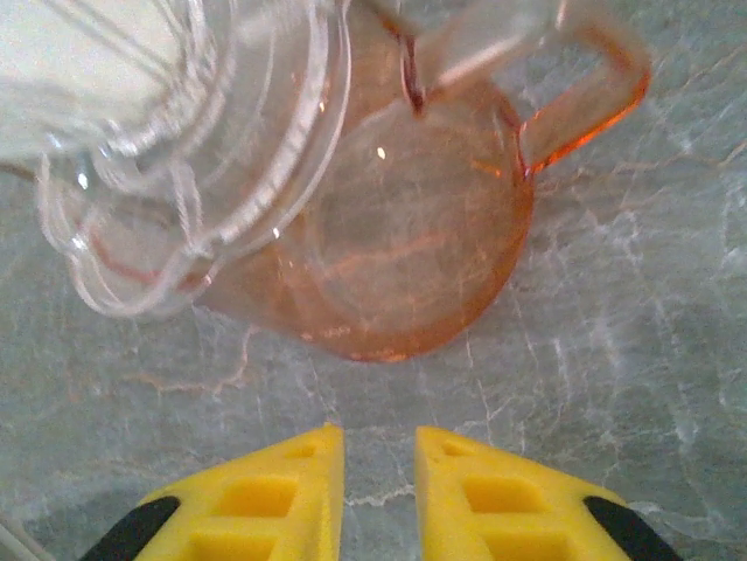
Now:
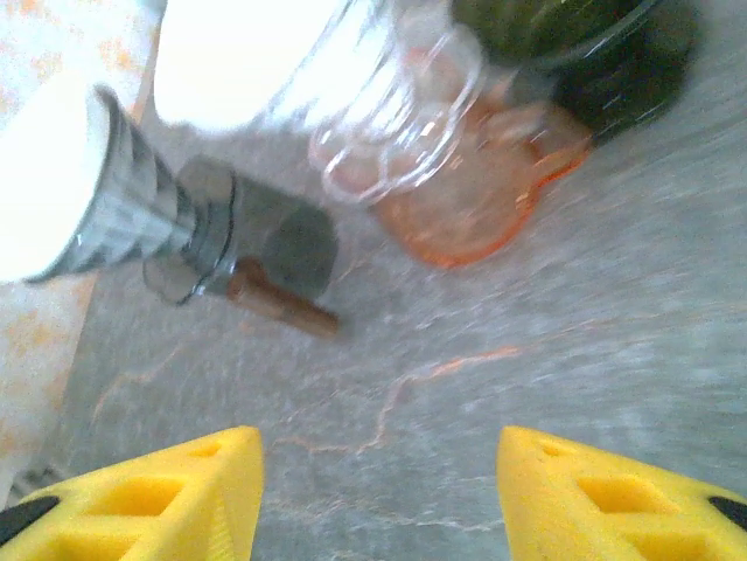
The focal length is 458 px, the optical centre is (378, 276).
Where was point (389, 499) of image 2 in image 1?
hidden
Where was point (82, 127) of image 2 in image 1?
out of view
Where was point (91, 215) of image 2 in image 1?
out of view
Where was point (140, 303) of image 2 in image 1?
out of view
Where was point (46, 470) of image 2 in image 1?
out of view
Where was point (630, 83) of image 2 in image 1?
out of view
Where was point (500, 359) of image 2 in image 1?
[409, 251]
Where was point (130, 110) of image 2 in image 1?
out of view
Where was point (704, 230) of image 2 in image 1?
out of view
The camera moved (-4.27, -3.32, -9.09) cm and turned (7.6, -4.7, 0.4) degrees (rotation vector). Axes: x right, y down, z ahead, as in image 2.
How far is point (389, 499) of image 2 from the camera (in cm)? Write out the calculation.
Same point in image 1: hidden, so can't triangulate
Depth ≈ 26.9 cm
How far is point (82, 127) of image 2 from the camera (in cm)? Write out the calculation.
Same point in image 1: out of view, so can't triangulate
Depth ≈ 19.6 cm
